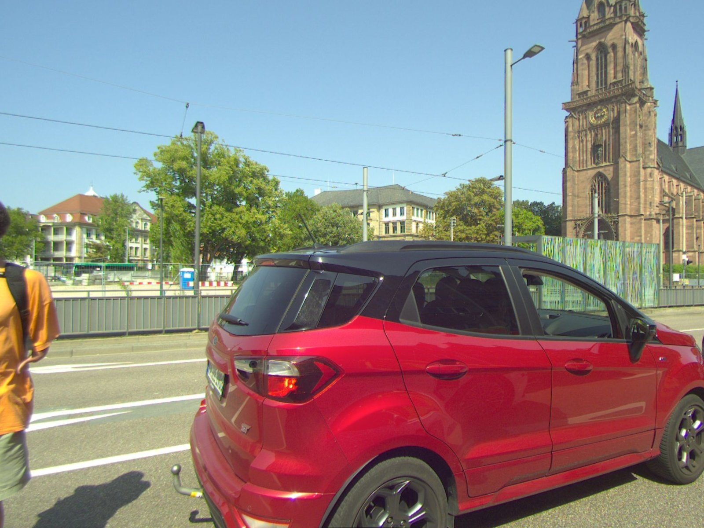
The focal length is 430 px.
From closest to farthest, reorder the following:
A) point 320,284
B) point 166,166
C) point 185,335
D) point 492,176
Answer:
point 320,284 → point 185,335 → point 492,176 → point 166,166

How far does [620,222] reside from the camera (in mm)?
71792

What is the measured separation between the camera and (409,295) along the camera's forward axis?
6.83 feet

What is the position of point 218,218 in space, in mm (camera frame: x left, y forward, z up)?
(17441, 57765, 5779)

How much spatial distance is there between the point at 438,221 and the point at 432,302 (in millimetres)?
77530

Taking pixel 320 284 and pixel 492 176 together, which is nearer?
pixel 320 284

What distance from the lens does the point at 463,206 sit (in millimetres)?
77749

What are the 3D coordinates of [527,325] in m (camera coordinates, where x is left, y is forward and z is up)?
(-1.43, 3.49, -0.48)

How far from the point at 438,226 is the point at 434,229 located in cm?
125

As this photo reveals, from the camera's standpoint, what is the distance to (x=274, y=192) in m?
68.4

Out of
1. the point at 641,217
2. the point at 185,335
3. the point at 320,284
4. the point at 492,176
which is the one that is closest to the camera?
the point at 320,284

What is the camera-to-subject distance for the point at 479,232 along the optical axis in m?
74.5

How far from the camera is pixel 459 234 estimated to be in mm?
76493

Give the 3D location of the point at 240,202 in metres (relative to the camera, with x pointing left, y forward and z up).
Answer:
(16.14, 63.40, 8.54)

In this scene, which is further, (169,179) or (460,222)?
(460,222)

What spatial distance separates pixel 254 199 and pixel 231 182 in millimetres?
6391

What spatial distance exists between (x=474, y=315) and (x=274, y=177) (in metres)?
71.2

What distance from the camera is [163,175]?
58.7 metres

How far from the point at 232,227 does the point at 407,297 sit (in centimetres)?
5895

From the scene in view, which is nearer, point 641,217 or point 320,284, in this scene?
point 320,284

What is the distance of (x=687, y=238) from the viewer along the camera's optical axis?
7420 cm

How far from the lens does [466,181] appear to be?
3104 inches

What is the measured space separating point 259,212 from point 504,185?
170 feet
